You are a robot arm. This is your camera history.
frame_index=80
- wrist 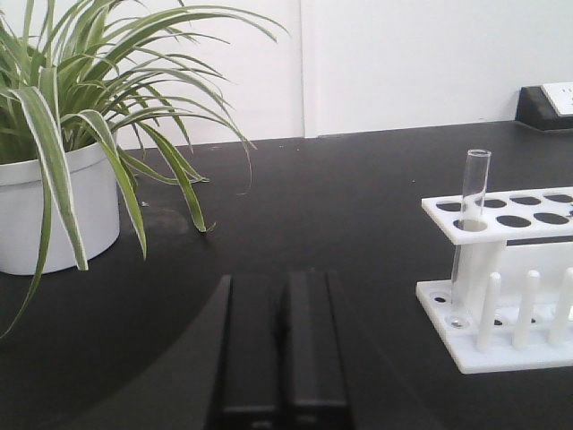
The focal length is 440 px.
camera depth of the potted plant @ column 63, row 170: 308mm
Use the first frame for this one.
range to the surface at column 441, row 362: 334mm
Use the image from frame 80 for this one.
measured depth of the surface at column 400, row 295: 409mm
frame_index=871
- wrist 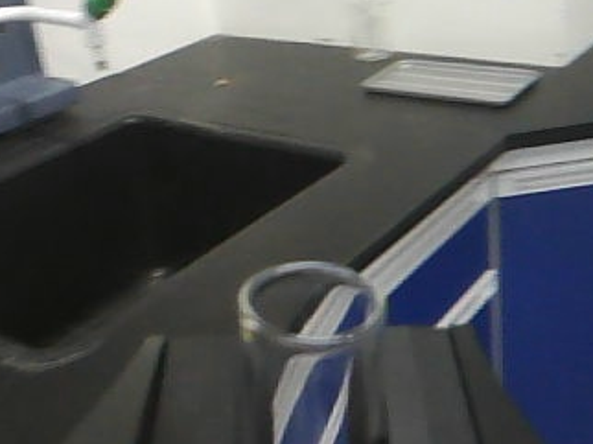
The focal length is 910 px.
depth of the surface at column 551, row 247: 1289mm
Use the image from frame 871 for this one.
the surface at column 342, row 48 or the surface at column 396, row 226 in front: the surface at column 396, row 226
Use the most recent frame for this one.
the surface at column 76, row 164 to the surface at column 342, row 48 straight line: 558mm
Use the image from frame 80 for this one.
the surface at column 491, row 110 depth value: 918mm
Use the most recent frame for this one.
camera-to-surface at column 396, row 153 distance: 1146mm
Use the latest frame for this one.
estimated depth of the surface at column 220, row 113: 1345mm
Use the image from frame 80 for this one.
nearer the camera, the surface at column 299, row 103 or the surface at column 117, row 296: the surface at column 117, row 296
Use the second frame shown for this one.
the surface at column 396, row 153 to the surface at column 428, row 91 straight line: 226mm
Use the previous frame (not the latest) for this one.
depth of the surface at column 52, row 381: 334mm
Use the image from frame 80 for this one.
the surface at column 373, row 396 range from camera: 70mm
